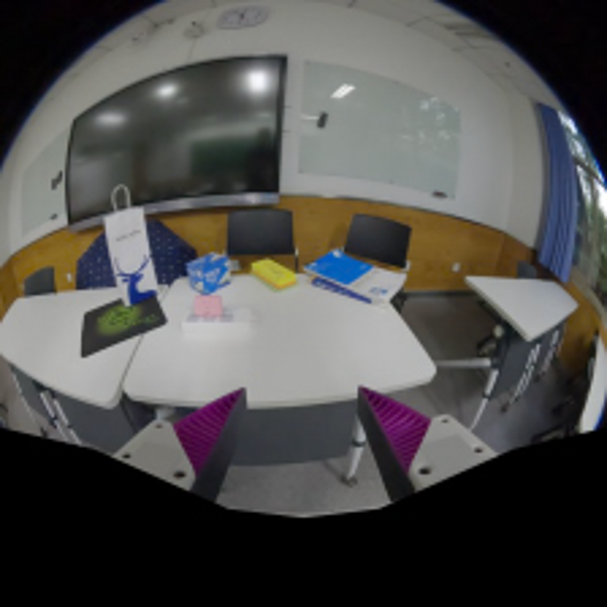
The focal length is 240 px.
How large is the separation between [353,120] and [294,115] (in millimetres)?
433

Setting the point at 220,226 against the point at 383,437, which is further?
the point at 220,226

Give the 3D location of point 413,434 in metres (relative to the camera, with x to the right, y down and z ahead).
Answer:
(0.053, 0.064, 0.092)

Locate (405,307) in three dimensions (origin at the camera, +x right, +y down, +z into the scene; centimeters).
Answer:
(100.7, 5.0, 221.2)

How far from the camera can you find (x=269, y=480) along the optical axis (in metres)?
0.871

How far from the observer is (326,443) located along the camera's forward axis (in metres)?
0.636

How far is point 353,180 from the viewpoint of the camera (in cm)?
160.0

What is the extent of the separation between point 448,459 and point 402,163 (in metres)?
2.025

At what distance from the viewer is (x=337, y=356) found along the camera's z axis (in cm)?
50.9

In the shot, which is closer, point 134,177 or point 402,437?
point 402,437

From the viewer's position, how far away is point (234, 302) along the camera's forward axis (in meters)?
0.664

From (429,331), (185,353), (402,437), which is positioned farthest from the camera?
(429,331)

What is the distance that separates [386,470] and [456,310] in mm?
2709

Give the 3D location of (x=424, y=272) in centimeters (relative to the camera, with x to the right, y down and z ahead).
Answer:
(122.8, -30.9, 219.3)

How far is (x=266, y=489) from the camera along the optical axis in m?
0.831

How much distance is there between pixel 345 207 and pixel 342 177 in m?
0.239

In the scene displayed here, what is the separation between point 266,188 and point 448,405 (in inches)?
74.84

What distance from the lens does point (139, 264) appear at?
579 mm

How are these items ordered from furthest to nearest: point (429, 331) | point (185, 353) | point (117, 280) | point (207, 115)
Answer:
point (429, 331)
point (207, 115)
point (117, 280)
point (185, 353)

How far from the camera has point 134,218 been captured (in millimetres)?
514

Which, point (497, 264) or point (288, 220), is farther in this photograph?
point (497, 264)

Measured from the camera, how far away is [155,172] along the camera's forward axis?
119.1cm

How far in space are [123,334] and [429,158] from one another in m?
2.276
